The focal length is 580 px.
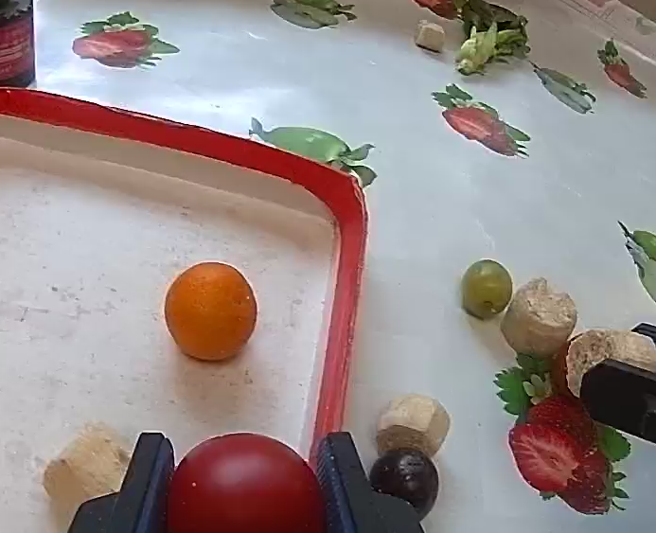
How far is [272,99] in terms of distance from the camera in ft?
1.20

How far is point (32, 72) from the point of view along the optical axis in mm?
317

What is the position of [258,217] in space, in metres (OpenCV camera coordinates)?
(-0.033, -0.024, 0.280)

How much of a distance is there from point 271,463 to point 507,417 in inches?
6.59

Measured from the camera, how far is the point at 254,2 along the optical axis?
1.574 feet

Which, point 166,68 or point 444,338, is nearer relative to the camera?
point 444,338

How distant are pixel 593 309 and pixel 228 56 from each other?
0.29m

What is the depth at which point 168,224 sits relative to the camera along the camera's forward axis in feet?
0.85

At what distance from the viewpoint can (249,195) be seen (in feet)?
0.94

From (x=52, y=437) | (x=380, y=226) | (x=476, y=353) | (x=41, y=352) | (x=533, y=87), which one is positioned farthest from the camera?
(x=533, y=87)

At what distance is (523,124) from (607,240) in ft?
0.42

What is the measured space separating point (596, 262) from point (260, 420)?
247mm

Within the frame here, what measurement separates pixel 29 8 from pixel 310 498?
316 mm

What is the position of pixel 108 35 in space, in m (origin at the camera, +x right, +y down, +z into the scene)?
(-0.154, -0.171, 0.380)

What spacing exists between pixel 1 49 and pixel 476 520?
1.114ft

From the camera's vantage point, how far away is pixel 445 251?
1.004 ft

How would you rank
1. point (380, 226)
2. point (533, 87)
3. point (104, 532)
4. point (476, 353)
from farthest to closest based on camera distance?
point (533, 87) → point (380, 226) → point (476, 353) → point (104, 532)

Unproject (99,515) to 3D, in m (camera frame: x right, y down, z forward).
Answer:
(-0.038, 0.042, 0.087)

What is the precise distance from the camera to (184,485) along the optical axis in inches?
4.04

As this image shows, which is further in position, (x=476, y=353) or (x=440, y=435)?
(x=476, y=353)

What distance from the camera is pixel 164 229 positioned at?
0.26 m

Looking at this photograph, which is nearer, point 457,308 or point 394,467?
point 394,467

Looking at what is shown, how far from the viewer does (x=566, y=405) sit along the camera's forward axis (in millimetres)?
257
